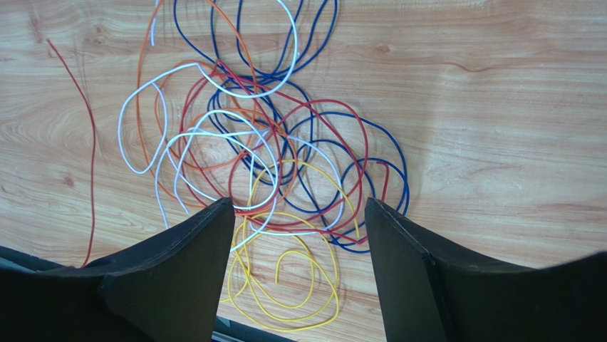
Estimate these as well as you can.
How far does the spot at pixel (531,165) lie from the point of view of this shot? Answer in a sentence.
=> The estimated depth of the spot at pixel (531,165) from the camera is 7.8 in.
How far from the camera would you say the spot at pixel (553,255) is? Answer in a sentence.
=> The spot at pixel (553,255) is at a depth of 8.0 in.
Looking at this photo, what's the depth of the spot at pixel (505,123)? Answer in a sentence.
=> The spot at pixel (505,123) sits 7.8 in from the camera.
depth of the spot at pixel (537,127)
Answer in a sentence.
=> From where the picture was taken, the spot at pixel (537,127) is about 7.6 in away.
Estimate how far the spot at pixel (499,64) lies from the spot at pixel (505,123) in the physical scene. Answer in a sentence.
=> Between the spot at pixel (505,123) and the spot at pixel (499,64), the distance is 1.5 in.
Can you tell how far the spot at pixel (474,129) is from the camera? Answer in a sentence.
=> In this image, the depth of the spot at pixel (474,129) is roughly 8.1 in.
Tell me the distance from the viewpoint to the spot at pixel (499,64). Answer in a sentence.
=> The spot at pixel (499,64) lies at roughly 7.7 in from the camera.
